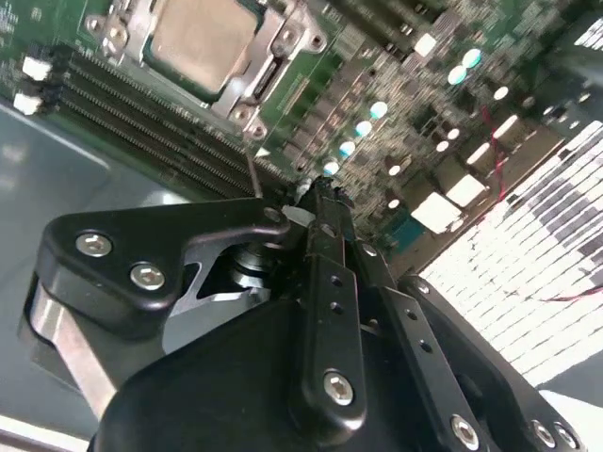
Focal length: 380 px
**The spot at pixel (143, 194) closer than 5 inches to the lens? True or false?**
false

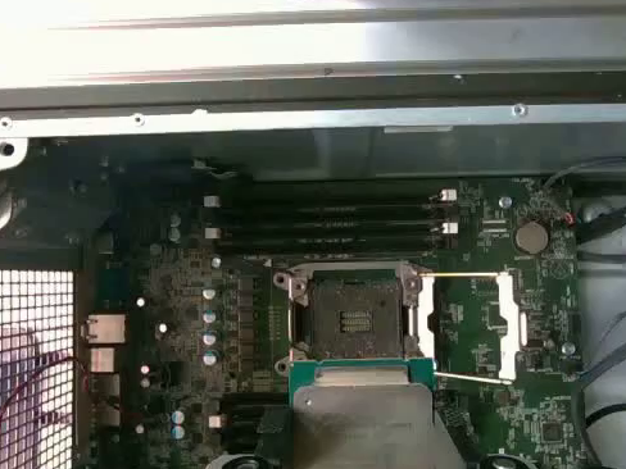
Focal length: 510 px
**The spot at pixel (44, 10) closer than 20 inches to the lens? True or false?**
true

